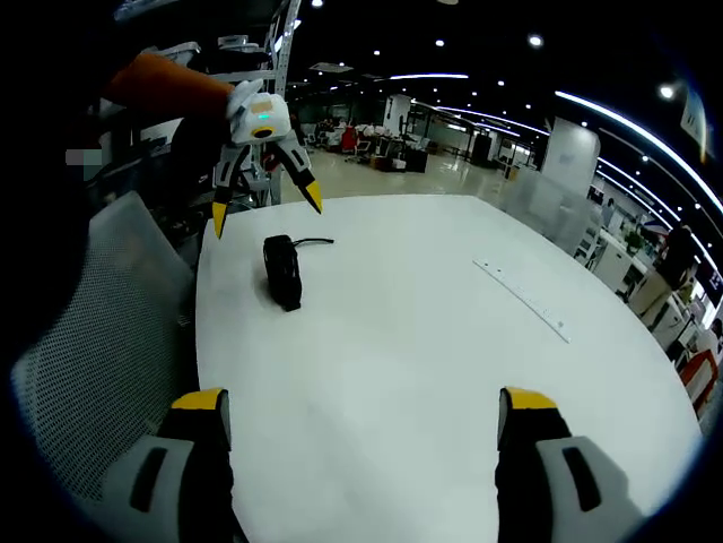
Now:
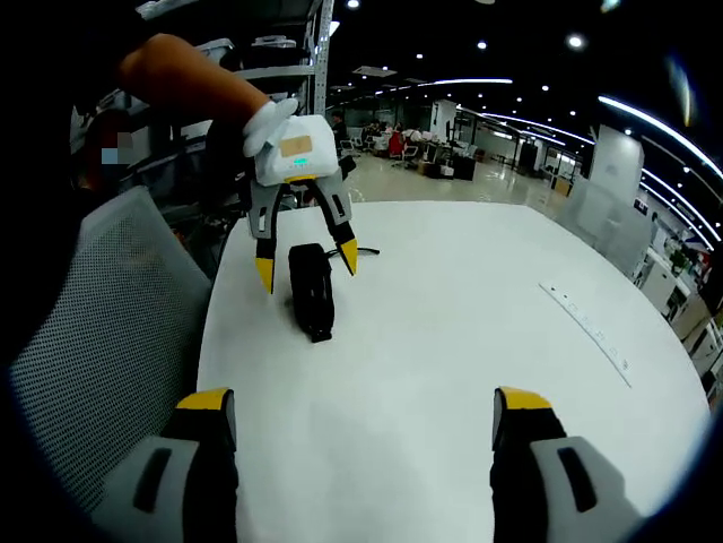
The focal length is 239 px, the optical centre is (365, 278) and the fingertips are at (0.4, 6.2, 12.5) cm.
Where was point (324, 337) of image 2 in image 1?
[295, 306]
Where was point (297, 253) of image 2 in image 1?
[272, 242]
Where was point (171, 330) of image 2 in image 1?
[160, 322]
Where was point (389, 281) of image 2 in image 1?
[347, 267]
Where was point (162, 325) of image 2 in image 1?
[151, 318]
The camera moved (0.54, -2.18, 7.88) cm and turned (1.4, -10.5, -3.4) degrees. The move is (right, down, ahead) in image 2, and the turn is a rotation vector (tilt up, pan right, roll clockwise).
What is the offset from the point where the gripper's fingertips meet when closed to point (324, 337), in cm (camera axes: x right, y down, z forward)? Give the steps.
In image 1: (295, 306)
Lens distortion: small
Corrected for the turn = (295, 306) rotated by (-1.4, 10.5, 3.4) degrees = (339, 308)
Disparity in y = 308 - 337 = -29 px
Pixels from centre = 308 - 278 = 30 px
Depth = (focal length · move down - pixels from centre · move ahead) / disparity = (239 · (-2.18) - 30 · 7.88) / (-29) = (-521.02 - 236.4) / (-29) = -757.42 / (-29) = 26.1 cm
Right of the camera ≈ -4.5 cm
Down from the camera ≈ 6.6 cm
From the fingertips = (right, down, depth) - fingertips = (-4.5, 6.6, 26.1) - (0.4, 6.2, 12.5) = (-4.9, 0.4, 13.6) cm
Is that point where the fingertips would close? no
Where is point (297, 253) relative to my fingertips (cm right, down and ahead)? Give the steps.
In image 1: (272, 242)
Lens distortion: too large to triangulate
Estimated depth ≈ 26.4 cm
Right of the camera ≈ -7.7 cm
Down from the camera ≈ -2.8 cm
From the fingertips = (right, down, depth) - fingertips = (-7.7, -2.8, 26.4) - (0.4, 6.2, 12.5) = (-8.1, -9.0, 13.9) cm
Is that point where the fingertips would close? no
